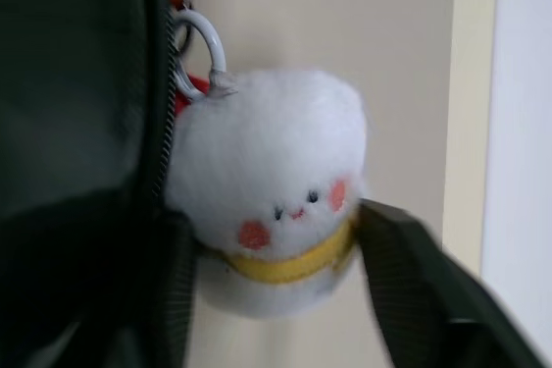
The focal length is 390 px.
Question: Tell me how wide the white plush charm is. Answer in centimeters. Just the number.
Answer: 4.5

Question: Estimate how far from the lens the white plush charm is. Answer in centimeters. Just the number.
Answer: 8.2

